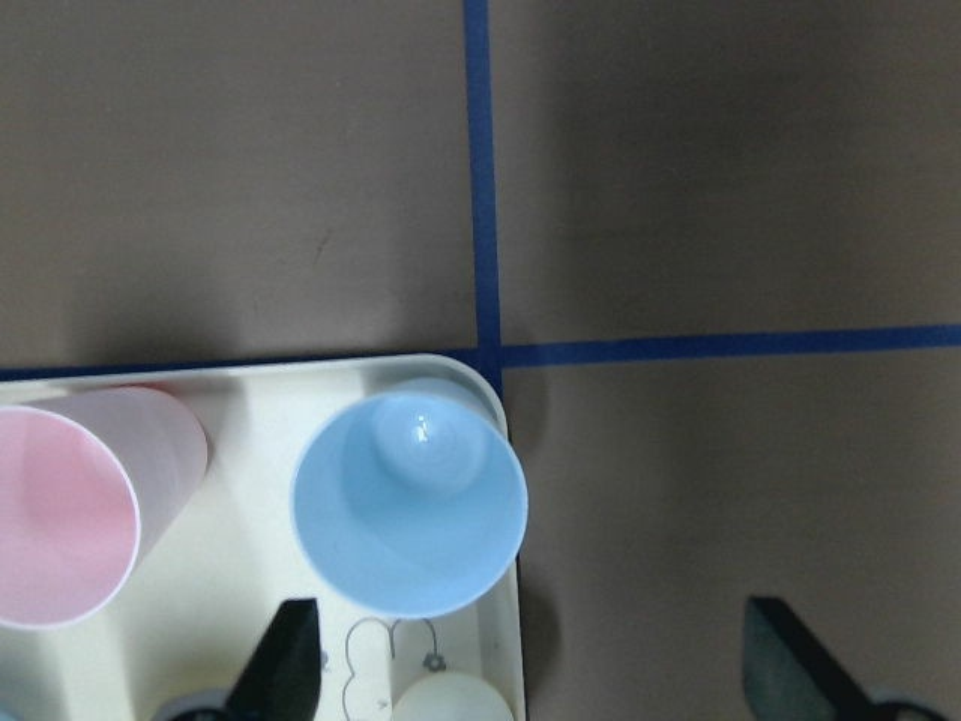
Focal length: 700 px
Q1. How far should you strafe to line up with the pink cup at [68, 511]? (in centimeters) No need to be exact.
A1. Left by 18 centimeters

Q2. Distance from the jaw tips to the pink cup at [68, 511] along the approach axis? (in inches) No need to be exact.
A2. 4 inches

